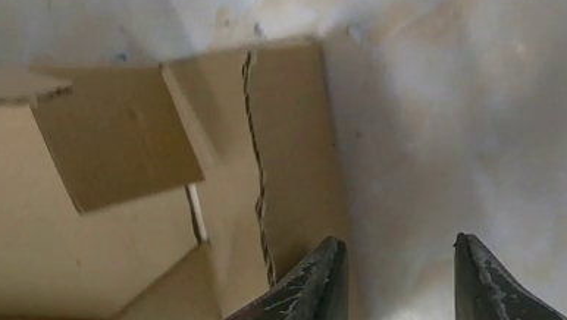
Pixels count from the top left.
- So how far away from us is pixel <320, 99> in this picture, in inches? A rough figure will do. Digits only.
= 7
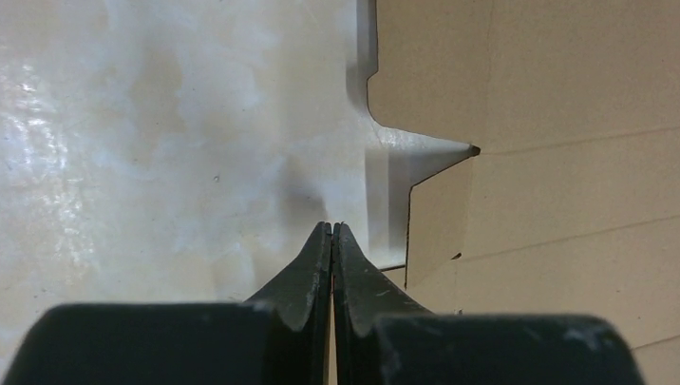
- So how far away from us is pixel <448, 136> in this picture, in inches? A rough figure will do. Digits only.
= 6
